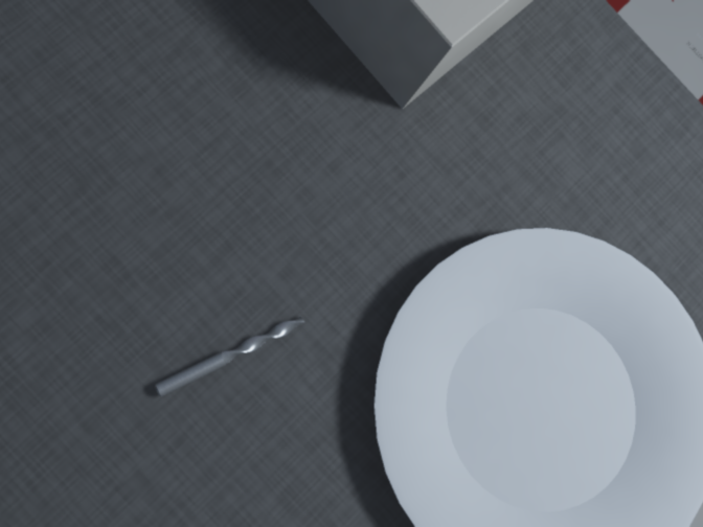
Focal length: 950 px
Estimate the real-world distance between the plate at [546, 391] and the point at [672, 401]. Use mm. -> Looks like 60 mm.
Say whether the point at [563, 106] is located less than 890 mm from the camera that shot this. Write 1 for yes and 0 for no. -> 1
Depth reading at the plate at [546, 391], in mm? -> Maybe 440 mm.
What's the depth of the point at [43, 382] in this frame, in mm? -> 398 mm or so.
How far is the point at [597, 177] to the point at [622, 27], in mm? -> Somewhere around 82 mm.
Find the distance between the point at [597, 177] and the camera. Use mm. -> I'd say 469 mm.
What is the Euclidean distance between the point at [15, 276] and the point at [43, 382], in mm? -> About 47 mm.
How far do you reckon the point at [500, 474] is from the point at [563, 106], in mm? -> That's roughly 183 mm.
